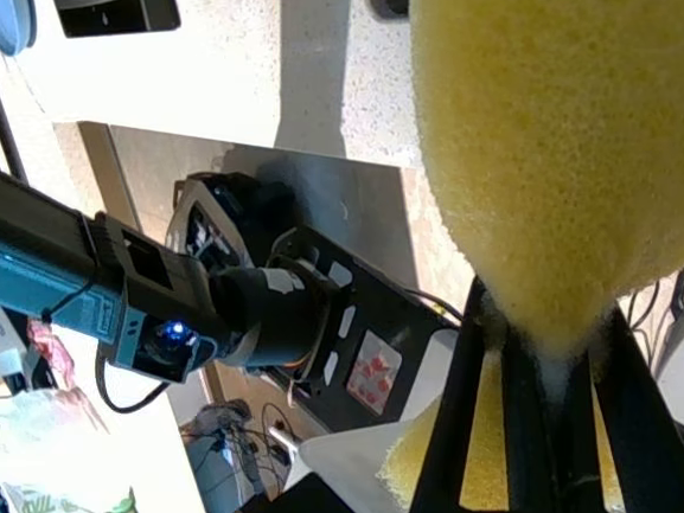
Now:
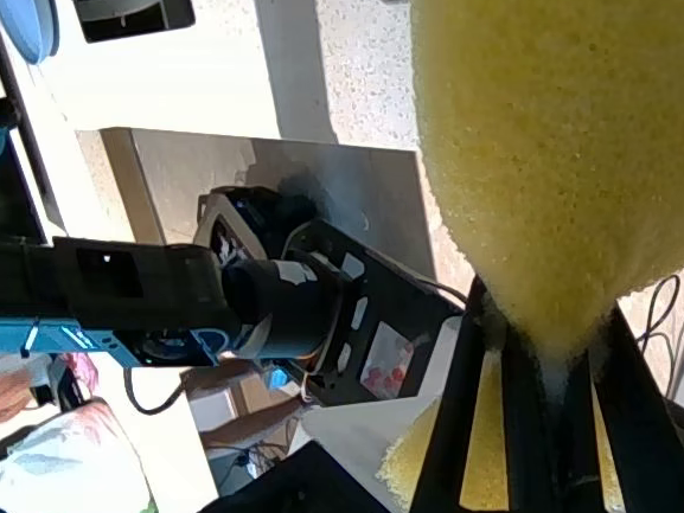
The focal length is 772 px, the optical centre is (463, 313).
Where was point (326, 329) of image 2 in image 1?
[313, 338]
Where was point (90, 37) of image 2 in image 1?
[69, 32]
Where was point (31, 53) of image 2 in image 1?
[7, 45]
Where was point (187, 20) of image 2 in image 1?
[172, 23]
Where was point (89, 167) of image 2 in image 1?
[67, 159]
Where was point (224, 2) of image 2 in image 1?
[211, 8]
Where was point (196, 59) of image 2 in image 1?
[178, 60]
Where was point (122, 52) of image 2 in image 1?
[102, 49]
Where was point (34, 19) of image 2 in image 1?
[11, 10]
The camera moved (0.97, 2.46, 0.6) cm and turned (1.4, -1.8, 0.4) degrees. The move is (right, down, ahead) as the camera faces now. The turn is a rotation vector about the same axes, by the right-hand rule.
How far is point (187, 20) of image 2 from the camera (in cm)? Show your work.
In image 1: (172, 23)
Lens distortion: small
Corrected for the turn = (172, 23) rotated by (-1.4, 1.8, -0.4) degrees = (200, 49)
Parallax in y = 49 − 20 = 29 px
Pixels from centre = 49 − 313 = -264 px
Depth = (focal length × move down − pixels from centre × move ahead) / parallax = (772 × 2.46 − (-264) × 0.6) / 29 = (1899.12 − (-158.4)) / 29 = 2057.52 / 29 = 70.9 cm
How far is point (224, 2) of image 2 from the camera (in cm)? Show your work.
In image 1: (211, 8)
Lens distortion: small
Corrected for the turn = (211, 8) rotated by (-1.4, 1.8, -0.4) degrees = (238, 34)
Parallax in y = 34 − 2 = 32 px
Pixels from centre = 34 − 313 = -279 px
Depth = (focal length × move down − pixels from centre × move ahead) / parallax = (772 × 2.46 − (-279) × 0.6) / 32 = (1899.12 − (-167.4)) / 32 = 2066.52 / 32 = 64.6 cm
